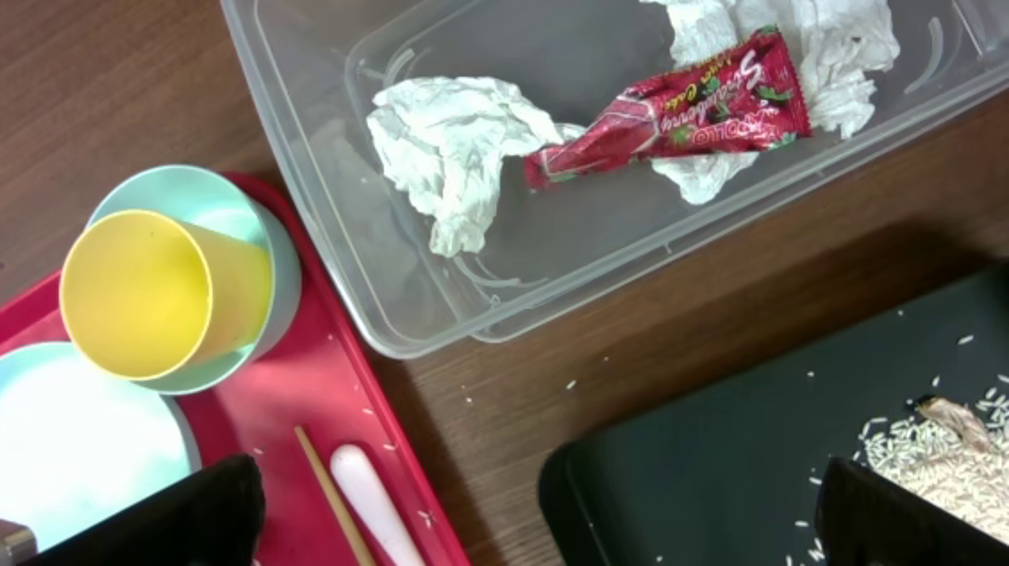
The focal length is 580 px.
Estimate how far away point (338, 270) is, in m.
0.224
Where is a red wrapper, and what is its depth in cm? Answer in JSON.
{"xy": [677, 113], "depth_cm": 27.5}
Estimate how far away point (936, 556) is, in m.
0.067
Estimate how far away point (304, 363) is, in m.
0.333
